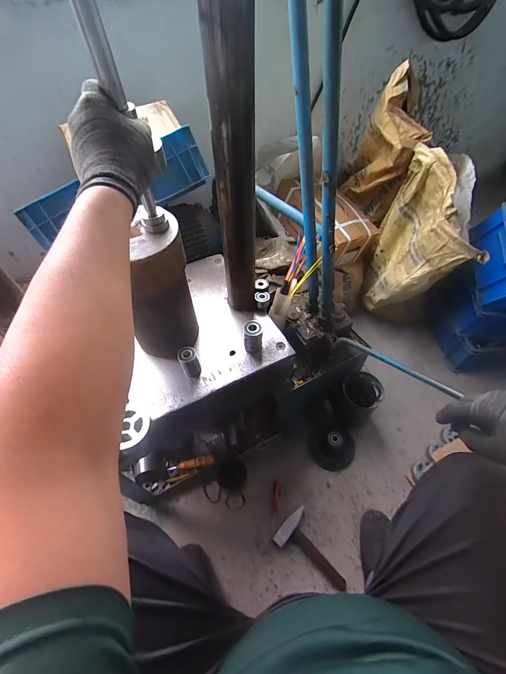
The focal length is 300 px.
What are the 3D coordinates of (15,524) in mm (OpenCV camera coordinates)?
(-123, 98, 154)

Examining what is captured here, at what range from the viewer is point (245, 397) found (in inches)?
37.60

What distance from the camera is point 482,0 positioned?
1101 millimetres

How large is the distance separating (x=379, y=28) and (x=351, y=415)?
1.324 meters

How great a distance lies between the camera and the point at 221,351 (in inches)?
25.06

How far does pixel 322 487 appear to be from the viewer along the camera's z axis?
0.887m

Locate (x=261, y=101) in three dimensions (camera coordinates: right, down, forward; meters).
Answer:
(0.029, -0.829, 1.042)

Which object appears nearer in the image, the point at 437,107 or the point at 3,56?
the point at 3,56

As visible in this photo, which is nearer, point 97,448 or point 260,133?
point 97,448

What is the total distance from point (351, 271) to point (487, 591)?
0.996 m

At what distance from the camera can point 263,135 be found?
1.117 metres

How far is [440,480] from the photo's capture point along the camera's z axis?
46.2 centimetres

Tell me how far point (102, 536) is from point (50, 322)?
0.142 m

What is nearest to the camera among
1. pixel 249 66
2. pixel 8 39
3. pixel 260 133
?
pixel 249 66

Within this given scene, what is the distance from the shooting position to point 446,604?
401mm

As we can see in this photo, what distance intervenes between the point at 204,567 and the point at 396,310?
125.0 cm

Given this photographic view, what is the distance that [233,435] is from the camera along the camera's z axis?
36.76 inches

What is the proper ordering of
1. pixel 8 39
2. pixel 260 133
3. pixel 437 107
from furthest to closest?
pixel 437 107
pixel 260 133
pixel 8 39

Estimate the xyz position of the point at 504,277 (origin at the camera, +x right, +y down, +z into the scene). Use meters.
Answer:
(0.731, -0.174, 0.862)

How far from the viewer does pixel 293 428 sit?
955 mm

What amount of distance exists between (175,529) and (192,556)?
91 millimetres

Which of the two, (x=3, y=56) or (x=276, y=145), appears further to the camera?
(x=276, y=145)

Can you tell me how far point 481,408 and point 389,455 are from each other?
2.212 feet
